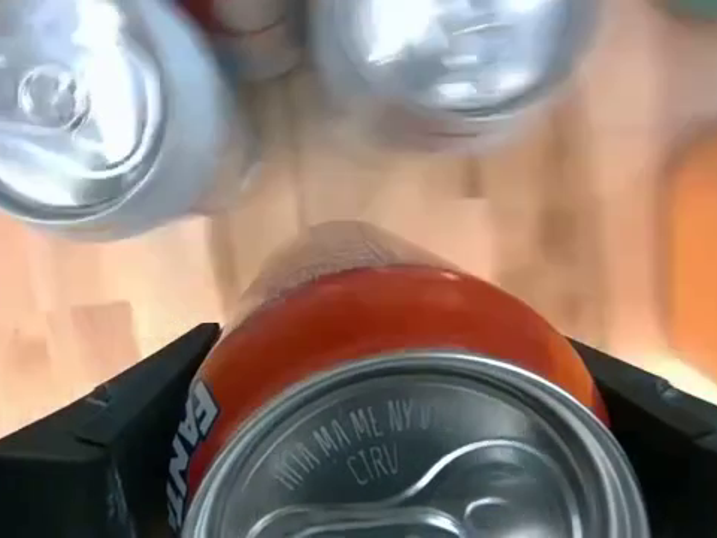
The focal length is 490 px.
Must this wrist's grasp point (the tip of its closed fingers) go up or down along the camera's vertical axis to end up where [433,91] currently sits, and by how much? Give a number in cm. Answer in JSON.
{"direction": "up", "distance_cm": 5.7}

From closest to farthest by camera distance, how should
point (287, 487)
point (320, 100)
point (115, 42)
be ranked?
point (287, 487)
point (115, 42)
point (320, 100)

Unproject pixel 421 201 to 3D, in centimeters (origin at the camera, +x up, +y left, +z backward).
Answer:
(3.2, -3.0, -23.2)

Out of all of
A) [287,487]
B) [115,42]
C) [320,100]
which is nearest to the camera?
[287,487]

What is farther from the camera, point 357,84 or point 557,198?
point 557,198

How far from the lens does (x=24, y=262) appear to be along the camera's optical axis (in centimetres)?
21.9

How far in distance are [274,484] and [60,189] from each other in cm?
8.2

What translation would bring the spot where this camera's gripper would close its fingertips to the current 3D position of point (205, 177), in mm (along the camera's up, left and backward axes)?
(41, 43, -12)

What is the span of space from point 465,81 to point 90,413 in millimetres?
95

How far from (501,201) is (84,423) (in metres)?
0.210

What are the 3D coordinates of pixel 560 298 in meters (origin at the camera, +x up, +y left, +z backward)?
(-0.014, -0.100, -0.247)

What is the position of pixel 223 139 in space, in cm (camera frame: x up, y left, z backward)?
(3.3, 3.5, -12.4)

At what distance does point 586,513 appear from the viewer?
67mm

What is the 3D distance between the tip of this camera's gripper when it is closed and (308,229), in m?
0.128

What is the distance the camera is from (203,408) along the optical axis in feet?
0.221

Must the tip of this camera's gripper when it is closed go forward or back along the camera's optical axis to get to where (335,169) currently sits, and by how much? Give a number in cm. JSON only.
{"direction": "forward", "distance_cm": 11.6}

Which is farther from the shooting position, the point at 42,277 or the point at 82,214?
the point at 42,277

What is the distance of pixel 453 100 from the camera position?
4.23 inches

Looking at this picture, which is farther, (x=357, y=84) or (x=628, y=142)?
(x=628, y=142)

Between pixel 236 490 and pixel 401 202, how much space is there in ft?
0.604

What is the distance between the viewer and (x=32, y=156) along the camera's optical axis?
10.0 centimetres

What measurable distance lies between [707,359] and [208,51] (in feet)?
0.769

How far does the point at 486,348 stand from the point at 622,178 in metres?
0.215

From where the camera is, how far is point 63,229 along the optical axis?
0.347 ft

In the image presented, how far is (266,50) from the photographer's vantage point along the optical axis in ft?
0.700

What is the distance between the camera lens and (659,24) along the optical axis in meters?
0.229

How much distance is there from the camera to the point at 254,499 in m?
0.061
